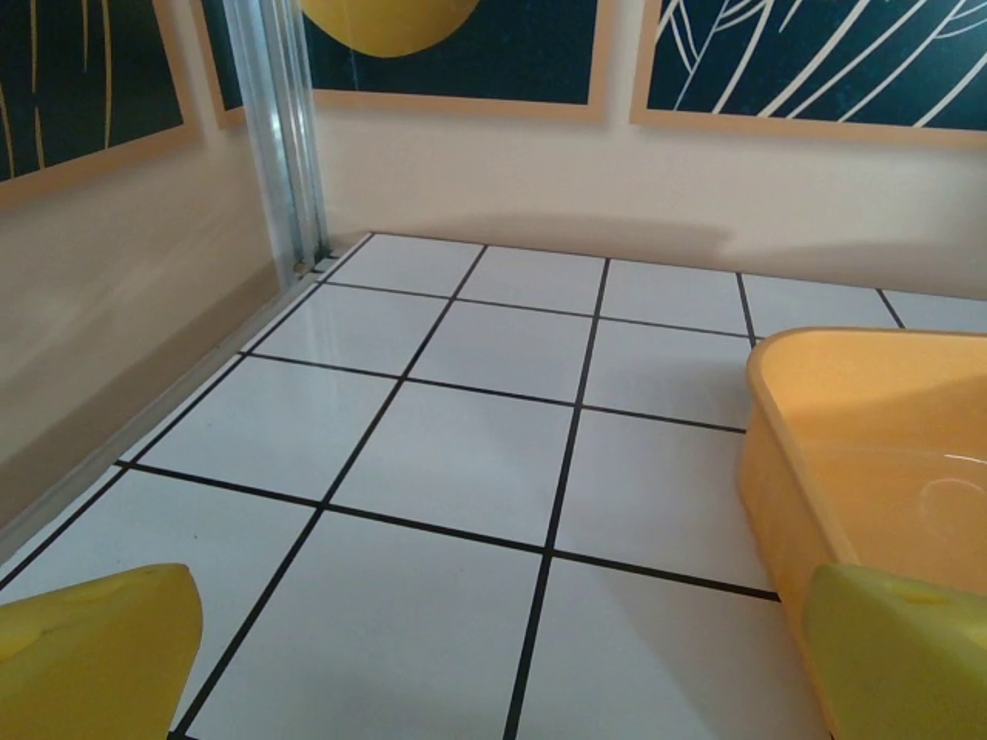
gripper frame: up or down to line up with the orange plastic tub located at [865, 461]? Down.
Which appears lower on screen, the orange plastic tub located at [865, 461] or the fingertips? The fingertips.
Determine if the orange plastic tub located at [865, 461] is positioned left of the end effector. No.
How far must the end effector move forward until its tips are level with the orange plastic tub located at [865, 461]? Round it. Roughly 17cm.
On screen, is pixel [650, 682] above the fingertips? No.
